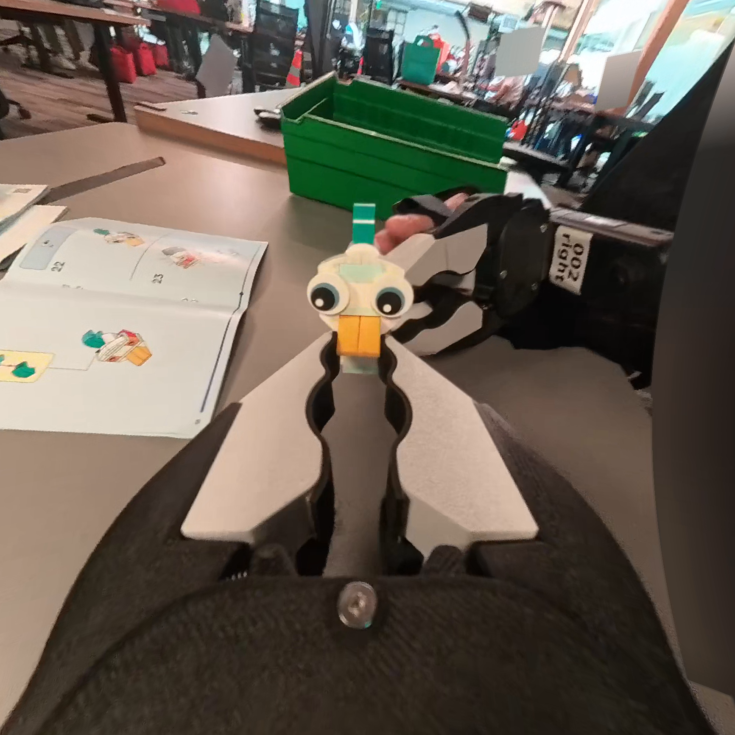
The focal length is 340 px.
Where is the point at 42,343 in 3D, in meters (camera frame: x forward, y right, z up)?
(0.207, -0.199, 0.015)

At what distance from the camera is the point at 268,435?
0.08m

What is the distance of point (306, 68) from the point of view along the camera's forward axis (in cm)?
361.0

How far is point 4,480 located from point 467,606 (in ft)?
0.68

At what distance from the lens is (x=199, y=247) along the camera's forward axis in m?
0.31

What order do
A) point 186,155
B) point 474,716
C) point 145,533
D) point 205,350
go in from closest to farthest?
point 474,716 → point 145,533 → point 205,350 → point 186,155

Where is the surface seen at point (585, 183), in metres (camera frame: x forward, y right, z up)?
(4.488, 2.806, 2.358)

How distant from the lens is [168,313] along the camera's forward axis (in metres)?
0.24

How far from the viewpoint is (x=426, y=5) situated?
15.910 ft

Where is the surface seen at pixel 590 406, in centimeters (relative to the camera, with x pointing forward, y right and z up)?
(26.9, 17.4, -3.1)

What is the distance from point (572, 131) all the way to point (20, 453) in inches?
227.70

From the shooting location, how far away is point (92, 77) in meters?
3.99

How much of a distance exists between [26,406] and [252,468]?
7.30 inches

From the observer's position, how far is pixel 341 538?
162 millimetres

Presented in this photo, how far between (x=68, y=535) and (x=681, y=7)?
6450 millimetres

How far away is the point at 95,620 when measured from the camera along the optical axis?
0.165 ft

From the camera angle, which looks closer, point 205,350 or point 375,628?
point 375,628

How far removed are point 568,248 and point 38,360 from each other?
332mm

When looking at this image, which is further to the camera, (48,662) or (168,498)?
(168,498)

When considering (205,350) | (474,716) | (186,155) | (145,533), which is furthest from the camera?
(186,155)

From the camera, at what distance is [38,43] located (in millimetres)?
3615

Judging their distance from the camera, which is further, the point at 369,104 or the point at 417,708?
the point at 369,104

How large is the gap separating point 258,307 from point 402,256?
14.7cm
